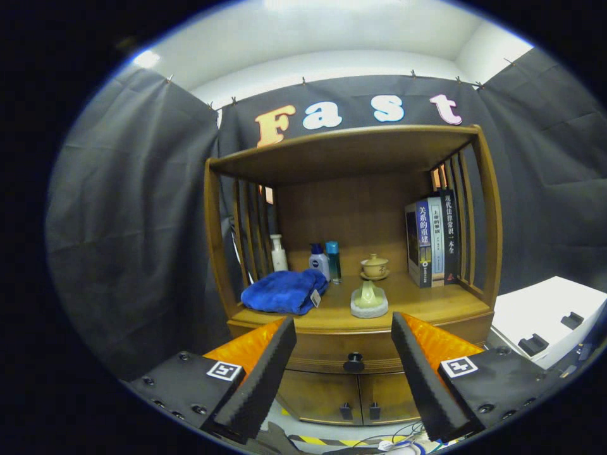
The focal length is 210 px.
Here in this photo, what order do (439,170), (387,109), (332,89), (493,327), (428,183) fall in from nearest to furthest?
1. (493,327)
2. (439,170)
3. (428,183)
4. (387,109)
5. (332,89)

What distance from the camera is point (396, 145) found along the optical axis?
1.234 feet

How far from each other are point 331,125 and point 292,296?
112.8 centimetres

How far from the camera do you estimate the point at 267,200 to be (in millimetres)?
715

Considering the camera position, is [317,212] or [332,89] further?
[332,89]

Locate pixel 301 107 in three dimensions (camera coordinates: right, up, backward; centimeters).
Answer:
(-5.8, 92.3, -117.2)

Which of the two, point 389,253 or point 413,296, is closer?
point 413,296

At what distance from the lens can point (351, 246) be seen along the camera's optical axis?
0.69 metres

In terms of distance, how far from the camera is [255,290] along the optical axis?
0.47 metres

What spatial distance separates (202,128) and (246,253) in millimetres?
1334

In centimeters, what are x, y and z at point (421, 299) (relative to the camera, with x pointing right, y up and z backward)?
(25.3, -18.5, -37.5)

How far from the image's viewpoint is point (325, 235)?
0.72 metres

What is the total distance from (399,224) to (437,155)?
11.93 inches

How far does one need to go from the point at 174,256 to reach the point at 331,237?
0.81 m

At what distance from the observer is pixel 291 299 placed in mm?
403

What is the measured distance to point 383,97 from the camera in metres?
1.00

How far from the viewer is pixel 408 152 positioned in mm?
416

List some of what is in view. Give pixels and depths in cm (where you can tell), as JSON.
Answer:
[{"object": "white pump bottle", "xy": [277, 253], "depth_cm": 65.3}, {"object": "drawer", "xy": [327, 354], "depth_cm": 32.9}, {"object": "lidded tea cup", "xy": [375, 266], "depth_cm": 57.4}, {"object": "folded blue towel", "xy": [284, 292], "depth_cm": 43.4}, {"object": "white box", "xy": [551, 319]}]
